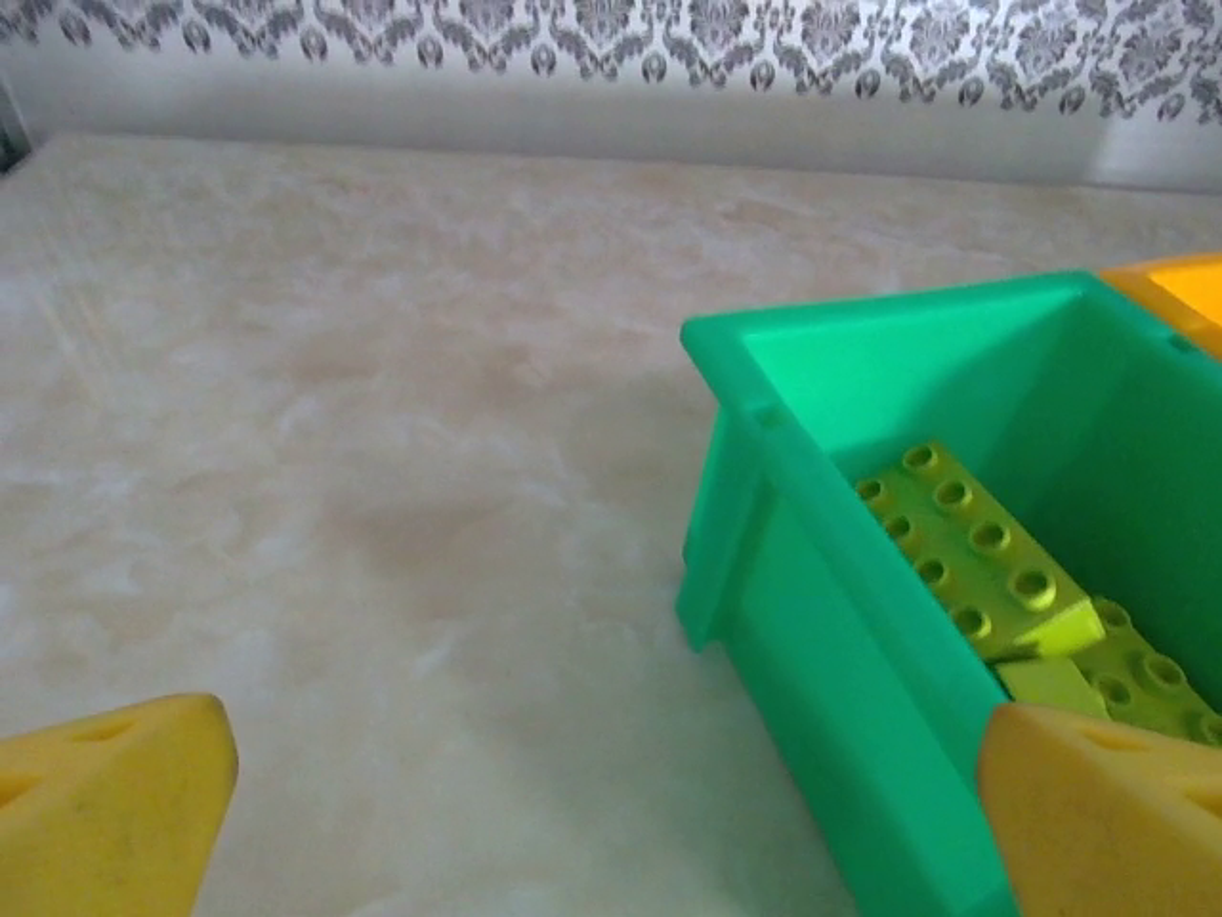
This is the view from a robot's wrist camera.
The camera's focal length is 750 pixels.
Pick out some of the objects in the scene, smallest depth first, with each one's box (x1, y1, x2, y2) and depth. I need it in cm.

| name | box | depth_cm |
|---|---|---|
| lime green toy brick | [995, 657, 1109, 718] | 15.6 |
| lime green toy brick | [1073, 598, 1222, 747] | 16.2 |
| lime green toy brick | [857, 443, 1104, 663] | 16.8 |
| green plastic bin | [678, 273, 1222, 917] | 18.0 |
| orange plastic bin | [1100, 252, 1222, 359] | 20.0 |

